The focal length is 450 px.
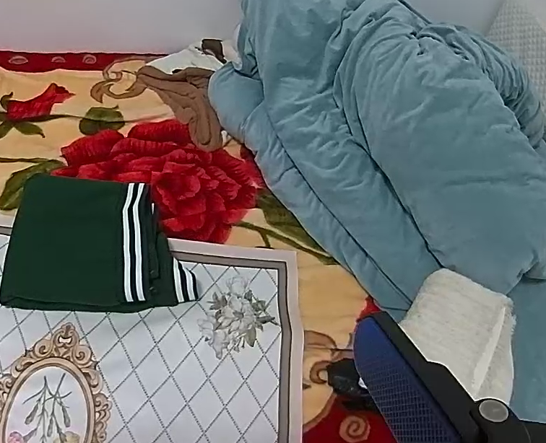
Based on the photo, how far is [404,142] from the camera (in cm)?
80.3

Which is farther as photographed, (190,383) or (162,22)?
(162,22)

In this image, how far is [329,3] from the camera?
36.30 inches

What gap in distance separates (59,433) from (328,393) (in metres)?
0.466

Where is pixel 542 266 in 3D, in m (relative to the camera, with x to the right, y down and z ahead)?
(0.558, 0.099, 0.785)

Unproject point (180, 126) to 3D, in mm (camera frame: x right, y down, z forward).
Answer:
(-229, -238, 1079)

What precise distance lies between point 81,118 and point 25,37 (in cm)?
39.9

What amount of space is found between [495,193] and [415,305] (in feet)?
0.832

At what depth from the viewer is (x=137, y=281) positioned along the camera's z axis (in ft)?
2.373

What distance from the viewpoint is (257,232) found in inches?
37.41

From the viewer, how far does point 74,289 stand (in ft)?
2.283

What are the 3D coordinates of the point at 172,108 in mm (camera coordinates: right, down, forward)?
(-257, -294, 1108)

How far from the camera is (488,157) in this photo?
29.78 inches

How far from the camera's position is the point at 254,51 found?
1.020 m

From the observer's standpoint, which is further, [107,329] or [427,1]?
[427,1]

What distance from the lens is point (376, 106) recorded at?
2.746 feet

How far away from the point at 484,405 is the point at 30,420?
0.717 metres

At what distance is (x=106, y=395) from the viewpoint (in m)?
0.654

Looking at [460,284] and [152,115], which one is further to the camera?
[152,115]

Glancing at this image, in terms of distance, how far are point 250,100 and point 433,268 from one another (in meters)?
0.566

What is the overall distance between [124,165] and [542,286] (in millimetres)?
984
